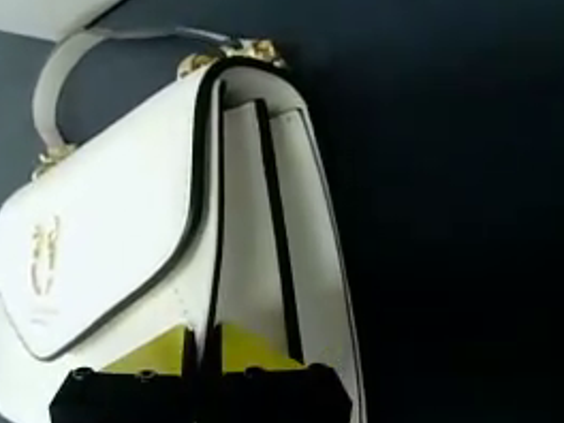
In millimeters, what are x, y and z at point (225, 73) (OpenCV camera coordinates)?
(-16, -40, 126)

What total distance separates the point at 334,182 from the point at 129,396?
0.098 metres

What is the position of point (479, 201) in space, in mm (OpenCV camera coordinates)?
(59, -1, 125)

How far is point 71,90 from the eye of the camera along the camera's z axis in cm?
26.8

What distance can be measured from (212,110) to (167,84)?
0.098m

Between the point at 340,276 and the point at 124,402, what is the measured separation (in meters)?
0.076

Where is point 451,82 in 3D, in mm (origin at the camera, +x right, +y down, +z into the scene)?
(53, -37, 128)

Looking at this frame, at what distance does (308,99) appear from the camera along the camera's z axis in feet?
0.524

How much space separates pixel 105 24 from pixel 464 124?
21.6cm

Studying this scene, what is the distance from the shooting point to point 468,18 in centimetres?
12.2

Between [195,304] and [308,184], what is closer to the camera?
[195,304]

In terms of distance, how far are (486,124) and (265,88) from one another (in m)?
0.068

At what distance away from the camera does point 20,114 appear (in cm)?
32.6

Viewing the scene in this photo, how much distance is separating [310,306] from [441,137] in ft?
0.208

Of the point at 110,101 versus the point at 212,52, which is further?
the point at 110,101

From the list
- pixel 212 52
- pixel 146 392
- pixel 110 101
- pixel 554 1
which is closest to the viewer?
pixel 146 392

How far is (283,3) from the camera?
0.164 metres

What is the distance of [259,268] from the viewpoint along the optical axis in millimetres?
125

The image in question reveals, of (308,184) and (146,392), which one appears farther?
(308,184)

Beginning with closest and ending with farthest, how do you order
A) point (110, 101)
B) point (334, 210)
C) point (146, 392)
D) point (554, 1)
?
point (146, 392) → point (554, 1) → point (334, 210) → point (110, 101)

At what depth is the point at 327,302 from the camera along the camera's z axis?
133 mm

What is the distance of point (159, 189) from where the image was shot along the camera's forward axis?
4.85 inches

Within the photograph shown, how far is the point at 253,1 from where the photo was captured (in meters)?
0.174
